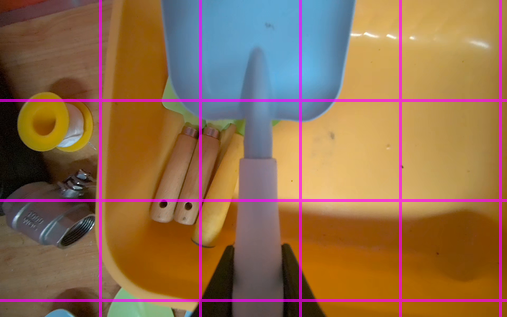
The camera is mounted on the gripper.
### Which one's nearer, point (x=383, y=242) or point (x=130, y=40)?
Point (x=130, y=40).

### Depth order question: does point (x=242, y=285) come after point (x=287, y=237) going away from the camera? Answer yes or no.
No.

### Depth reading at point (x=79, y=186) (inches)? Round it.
~7 in.

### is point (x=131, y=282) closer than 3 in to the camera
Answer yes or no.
No.

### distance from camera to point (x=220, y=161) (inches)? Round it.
~7 in.

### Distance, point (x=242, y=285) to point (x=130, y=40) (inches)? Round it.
~6 in.

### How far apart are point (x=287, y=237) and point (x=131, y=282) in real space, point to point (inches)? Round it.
~5 in.

